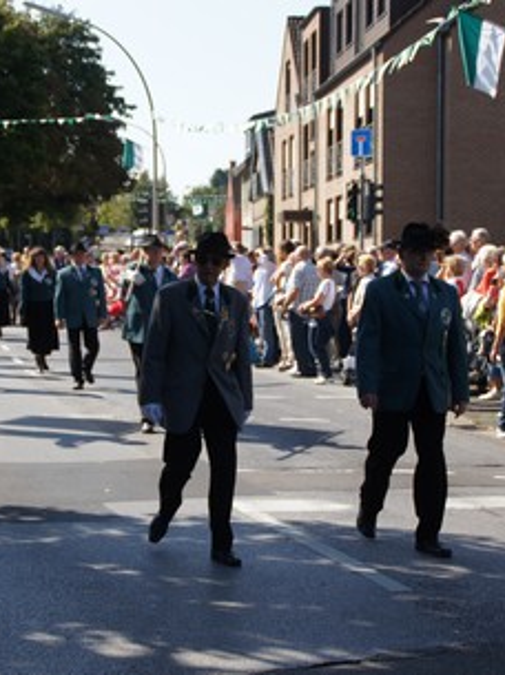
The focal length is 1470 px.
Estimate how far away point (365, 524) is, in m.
8.24
